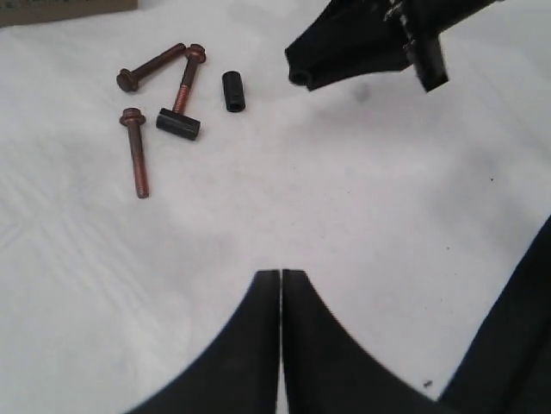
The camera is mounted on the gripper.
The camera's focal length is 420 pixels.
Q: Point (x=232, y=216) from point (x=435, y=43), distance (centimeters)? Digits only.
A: 19.6
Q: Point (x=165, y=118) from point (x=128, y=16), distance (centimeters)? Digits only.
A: 11.6
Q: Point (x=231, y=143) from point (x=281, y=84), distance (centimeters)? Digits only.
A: 8.6
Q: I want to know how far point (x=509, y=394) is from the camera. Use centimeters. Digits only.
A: 35.0
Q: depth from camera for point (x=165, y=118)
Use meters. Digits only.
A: 0.348
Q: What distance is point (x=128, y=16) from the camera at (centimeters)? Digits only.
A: 39.0
